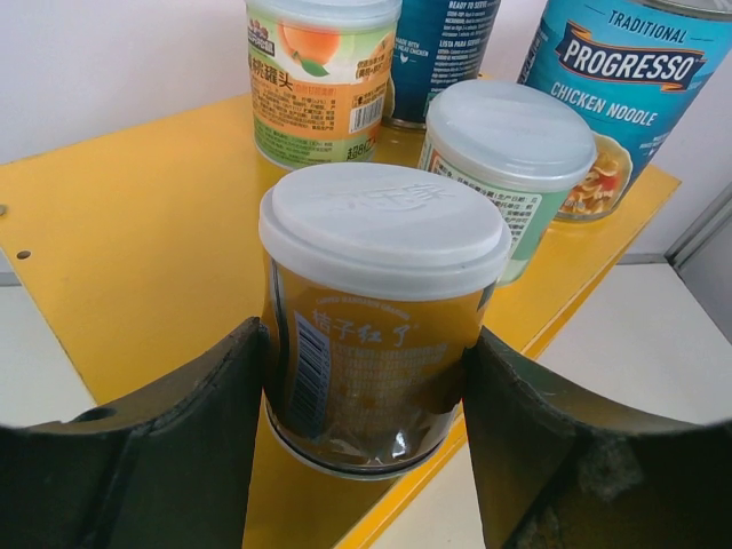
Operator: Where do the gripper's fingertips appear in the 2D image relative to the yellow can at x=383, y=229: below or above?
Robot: The gripper's fingertips appear below the yellow can at x=383, y=229 in the 2D image.
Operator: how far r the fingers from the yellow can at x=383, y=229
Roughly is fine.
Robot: Something like 6 cm.
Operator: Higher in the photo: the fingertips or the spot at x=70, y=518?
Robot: The fingertips are higher in the photo.
